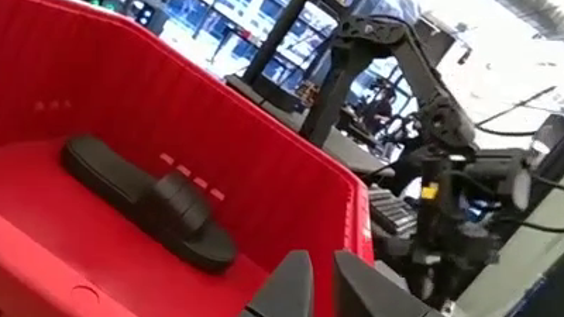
### Quick one: depth of point (444, 195)? (in cm) Just the number.
60.6

### Quick one: depth of point (28, 119)? (in cm) Just the number.
58.1

### Determine whether point (420, 68) or point (378, 182) is closer to the camera.
point (420, 68)

### Q: distance between point (28, 119) and point (59, 223)? (in cm) Just the number.
16.1

### What's the distance to point (59, 223) from the camera position? (in cm) Just the number.
50.8

### Tell me how far into the scene point (327, 199) sits, measured from the camera. (in cm) Just the number.
66.5

